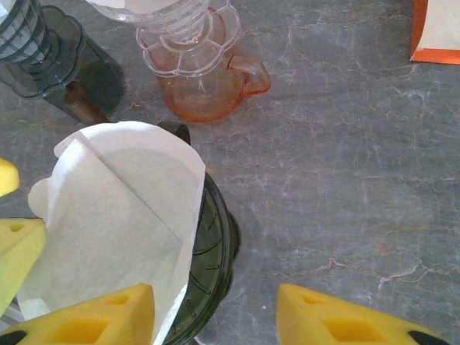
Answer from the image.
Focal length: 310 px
Question: how much distance between gripper fingers and the dark dripper at <215, 241>
Answer in a sentence.
Answer: The straight-line distance between the gripper tips and the dark dripper at <215, 241> is 4.6 centimeters.

Question: How far do I need to slide sideways to line up with the orange box at <437, 31>? Answer in a sentence.
Answer: Seen from the wrist camera, the orange box at <437, 31> is offset from the fingertips by 20.9 centimeters right.

Question: How far past the fingertips, in the pointing direction, is the orange box at <437, 31>? Answer in a sentence.
Answer: The along-axis distance from the fingertips to the orange box at <437, 31> works out to 24.9 centimeters.

Question: Does pointing the jaws straight at the orange box at <437, 31> require an upward or a downward shift in the gripper camera image? Answer in a sentence.
Answer: For the jaws to point directly at the orange box at <437, 31>, the camera frame direction is up.

